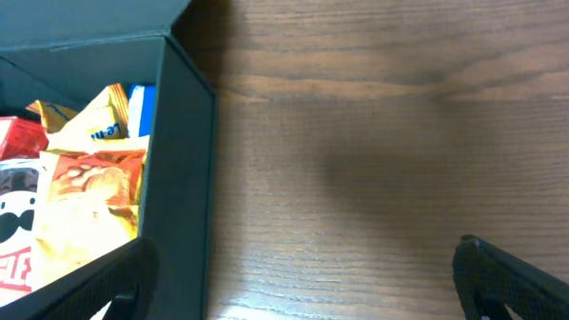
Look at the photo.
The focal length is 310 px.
> If this photo were rotated 180 degrees, which would then sit nearer the top edge, the yellow snack packet at (88,211) or the lid at (60,10)? Format: JSON
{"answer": "the yellow snack packet"}
> Which way should the wrist camera pan, left or right, to bring the lid at (60,10) to the middle of the image? Format: JSON
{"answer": "left"}
> With x growing to the right, is centre_x minus the box at (88,39)'s x greater than zero? Format: JSON
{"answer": "yes"}
> Which of the lid at (60,10) or the yellow snack packet at (88,211) survives longer if the picture is cropped downward from its top? Format: JSON
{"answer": "the yellow snack packet"}
